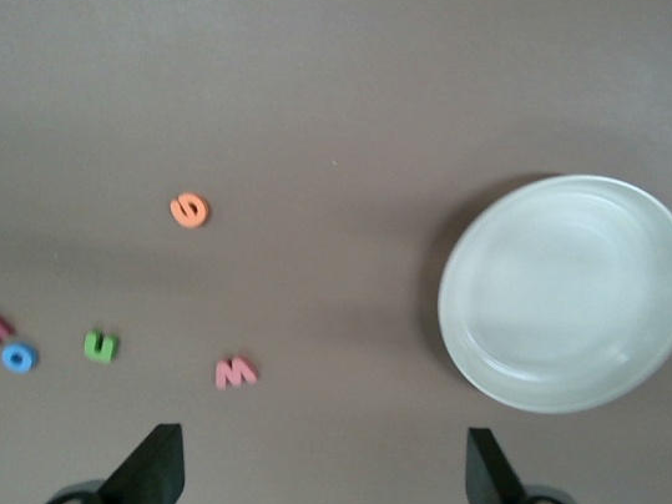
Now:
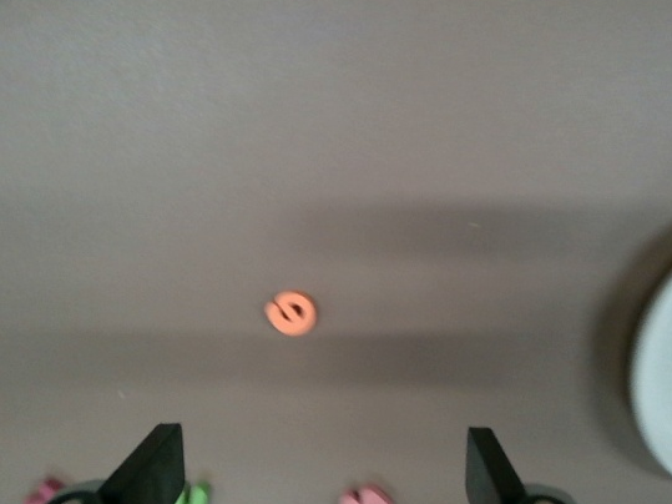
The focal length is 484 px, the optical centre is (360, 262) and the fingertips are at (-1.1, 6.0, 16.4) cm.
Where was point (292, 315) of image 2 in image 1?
[189, 212]
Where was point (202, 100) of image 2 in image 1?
[134, 35]
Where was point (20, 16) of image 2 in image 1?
out of view
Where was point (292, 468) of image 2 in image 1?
[182, 334]
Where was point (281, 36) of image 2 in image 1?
out of view
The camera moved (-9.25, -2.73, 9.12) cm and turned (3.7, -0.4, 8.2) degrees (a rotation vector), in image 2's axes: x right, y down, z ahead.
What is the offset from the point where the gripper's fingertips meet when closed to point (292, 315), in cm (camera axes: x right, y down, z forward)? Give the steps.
In image 1: (189, 212)
Lens distortion: small
Corrected for the turn = (189, 212) rotated by (-3.7, 0.4, -8.2) degrees = (190, 268)
Parallax in x = 190 - 292 = -102 px
Pixels from centre = 190 - 360 = -170 px
Depth = (focal length * move right - pixels from centre * move ahead) / parallax = (484 * (-9.25) - (-170) * 9.12) / (-102) = (-4477 - (-1550.4)) / (-102) = -2926.6 / (-102) = 28.7 cm
Right of the camera = (x - centre x) * depth / focal length = (292 - 360) * 28.7 / 484 = -4.0 cm
Down from the camera = (y - centre y) * depth / focal length = (315 - 262) * 28.7 / 484 = 3.1 cm
From the fingertips = (right, down, depth) - fingertips = (-4.0, 3.1, 28.7) - (-1.1, 6.0, 16.4) = (-2.9, -2.9, 12.3) cm
Between the fingers? no
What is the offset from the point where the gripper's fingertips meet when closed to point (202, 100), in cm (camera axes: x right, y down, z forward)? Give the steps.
In image 1: (134, 35)
Lens distortion: small
Corrected for the turn = (134, 35) rotated by (-3.7, 0.4, -8.2) degrees = (117, 106)
Parallax in x = 117 - 202 = -85 px
Pixels from centre = 117 - 360 = -243 px
Depth = (focal length * move right - pixels from centre * move ahead) / parallax = (484 * (-9.25) - (-243) * 9.12) / (-85) = (-4477 - (-2216.16)) / (-85) = -2260.84 / (-85) = 26.6 cm
Right of the camera: about -8.8 cm
Down from the camera: about -9.0 cm
From the fingertips = (right, down, depth) - fingertips = (-8.8, -9.0, 26.6) - (-1.1, 6.0, 16.4) = (-7.7, -15.0, 10.2) cm
Between the fingers? no
